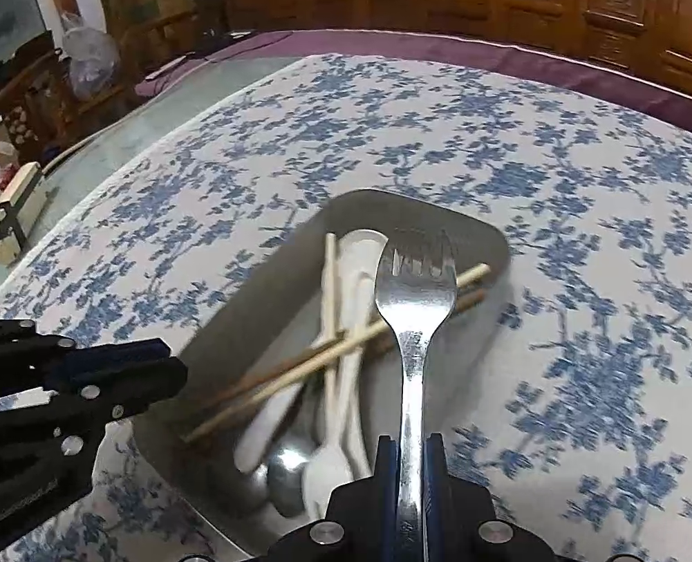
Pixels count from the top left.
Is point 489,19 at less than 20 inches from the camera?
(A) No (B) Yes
(A) No
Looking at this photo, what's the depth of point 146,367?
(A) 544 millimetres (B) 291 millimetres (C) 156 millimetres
(C) 156 millimetres
